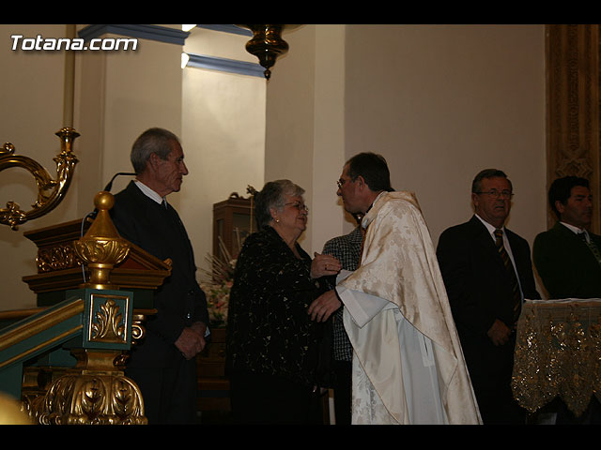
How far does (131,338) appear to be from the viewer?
2.26 m

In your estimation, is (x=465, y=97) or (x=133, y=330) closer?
(x=133, y=330)

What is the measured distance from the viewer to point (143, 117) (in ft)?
26.6

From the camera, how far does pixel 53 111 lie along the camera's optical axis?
7.65m

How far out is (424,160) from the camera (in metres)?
5.86

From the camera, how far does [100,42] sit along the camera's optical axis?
7.93 metres

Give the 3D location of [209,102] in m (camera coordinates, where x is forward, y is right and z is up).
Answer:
(10.60, -1.23, 1.66)

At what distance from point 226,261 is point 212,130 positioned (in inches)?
84.5

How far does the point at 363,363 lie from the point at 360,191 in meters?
0.92

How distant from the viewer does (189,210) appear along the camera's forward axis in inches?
400

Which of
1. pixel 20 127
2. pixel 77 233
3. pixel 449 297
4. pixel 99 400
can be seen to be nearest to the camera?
pixel 99 400

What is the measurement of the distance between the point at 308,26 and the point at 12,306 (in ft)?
12.6

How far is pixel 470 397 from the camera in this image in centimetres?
344

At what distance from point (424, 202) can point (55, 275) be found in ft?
12.0

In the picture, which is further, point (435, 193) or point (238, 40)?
point (238, 40)

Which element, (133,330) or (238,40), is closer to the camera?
(133,330)

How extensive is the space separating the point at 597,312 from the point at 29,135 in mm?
5613

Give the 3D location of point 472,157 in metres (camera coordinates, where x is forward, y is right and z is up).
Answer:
(6.07, 1.34, 0.53)

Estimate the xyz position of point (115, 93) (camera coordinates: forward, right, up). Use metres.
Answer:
(7.95, -1.87, 1.34)

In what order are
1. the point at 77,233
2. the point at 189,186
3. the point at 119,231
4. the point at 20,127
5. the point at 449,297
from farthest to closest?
1. the point at 189,186
2. the point at 20,127
3. the point at 449,297
4. the point at 119,231
5. the point at 77,233

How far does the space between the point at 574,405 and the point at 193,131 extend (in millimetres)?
7442

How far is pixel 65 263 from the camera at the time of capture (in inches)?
104

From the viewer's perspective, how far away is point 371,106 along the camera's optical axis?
5.69m
